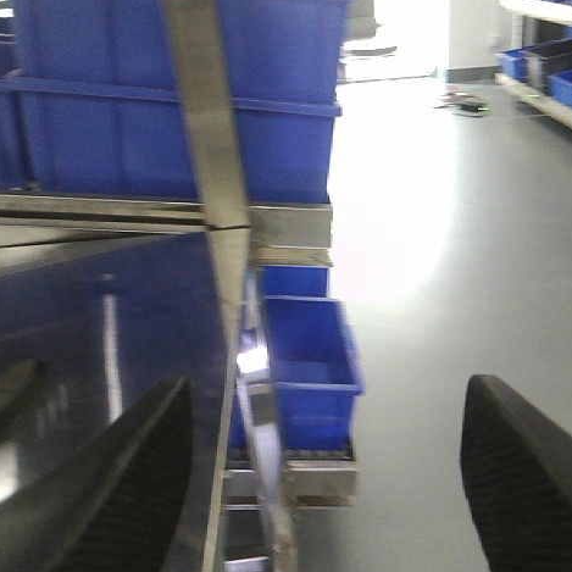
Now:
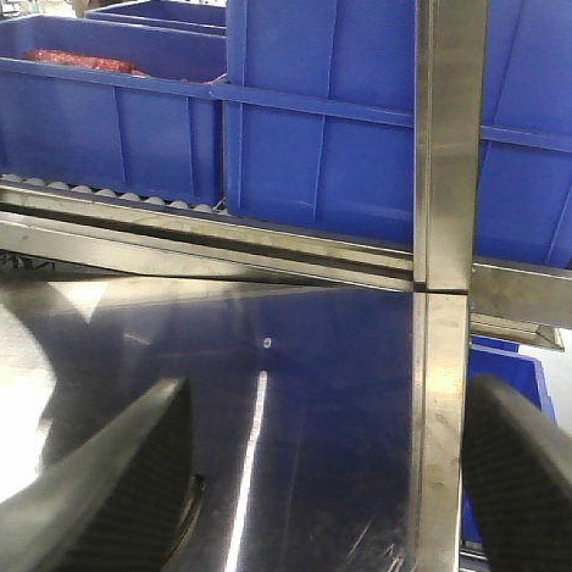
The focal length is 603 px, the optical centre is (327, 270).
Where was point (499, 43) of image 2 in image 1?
[239, 34]
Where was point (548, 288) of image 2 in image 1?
[309, 218]
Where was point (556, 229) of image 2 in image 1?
[309, 175]
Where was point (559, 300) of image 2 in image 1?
[318, 226]
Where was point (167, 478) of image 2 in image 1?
on the gripper
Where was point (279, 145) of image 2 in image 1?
[77, 127]
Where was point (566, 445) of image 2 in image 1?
on the gripper
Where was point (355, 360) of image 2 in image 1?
[158, 278]
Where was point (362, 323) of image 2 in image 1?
[164, 256]
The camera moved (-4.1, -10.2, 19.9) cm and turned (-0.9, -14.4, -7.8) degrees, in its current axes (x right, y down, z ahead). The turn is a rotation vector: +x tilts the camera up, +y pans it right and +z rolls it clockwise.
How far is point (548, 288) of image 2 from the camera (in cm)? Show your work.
Match in image 1: (309, 218)
Lens distortion: small
Without the rotation = (309, 218) rotated by (0.9, 14.4, 7.8) degrees = (471, 215)
Disparity in x = 471 - 548 = -77 px
Pixels from centre = 471 - 327 = 144 px
Depth = (focal length × move right - pixels from centre × move ahead) / disparity = (603 × (-4.1) - 144 × 19.9) / (-77) = (-2472.3 - 2865.6) / (-77) = -5337.9 / (-77) = 69.3 cm
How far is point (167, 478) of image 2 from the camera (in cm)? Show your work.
Match in image 1: it moves with the camera, so can't triangulate
Depth ≈ 10.3 cm
